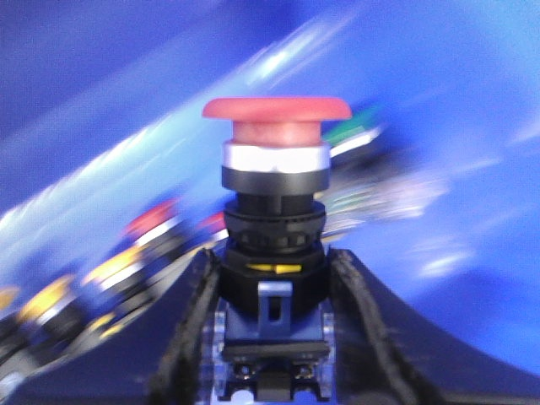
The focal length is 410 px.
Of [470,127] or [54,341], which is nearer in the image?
[470,127]

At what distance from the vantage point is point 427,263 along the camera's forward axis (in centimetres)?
29.7

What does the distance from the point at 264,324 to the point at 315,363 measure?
0.02 m

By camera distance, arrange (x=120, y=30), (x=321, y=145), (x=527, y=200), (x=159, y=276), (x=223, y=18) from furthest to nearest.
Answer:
(x=223, y=18)
(x=159, y=276)
(x=120, y=30)
(x=527, y=200)
(x=321, y=145)

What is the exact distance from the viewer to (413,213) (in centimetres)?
27.8

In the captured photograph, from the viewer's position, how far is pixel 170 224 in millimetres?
315

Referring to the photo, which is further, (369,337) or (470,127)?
(470,127)

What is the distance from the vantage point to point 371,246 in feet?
1.04

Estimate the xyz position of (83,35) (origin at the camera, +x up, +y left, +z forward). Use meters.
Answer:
(0.090, 0.114, 0.253)

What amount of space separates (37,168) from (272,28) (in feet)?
0.69

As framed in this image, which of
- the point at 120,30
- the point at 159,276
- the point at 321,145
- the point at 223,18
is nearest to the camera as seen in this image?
the point at 321,145

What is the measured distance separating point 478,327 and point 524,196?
0.313 feet

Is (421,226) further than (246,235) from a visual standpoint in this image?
Yes

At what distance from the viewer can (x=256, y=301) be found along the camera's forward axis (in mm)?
101

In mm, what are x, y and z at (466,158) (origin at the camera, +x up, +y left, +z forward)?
(14, -106, 225)

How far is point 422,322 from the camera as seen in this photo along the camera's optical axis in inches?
3.12

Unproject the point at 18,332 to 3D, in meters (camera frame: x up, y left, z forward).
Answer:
(-0.101, 0.170, 0.281)

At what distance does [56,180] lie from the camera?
324mm

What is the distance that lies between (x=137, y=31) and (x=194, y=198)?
0.13 meters

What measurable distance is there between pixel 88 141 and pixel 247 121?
27.4cm

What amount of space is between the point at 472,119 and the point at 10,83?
26.3 cm

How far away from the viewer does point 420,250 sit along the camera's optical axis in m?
0.29

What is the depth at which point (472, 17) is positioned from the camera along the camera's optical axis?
0.19 metres
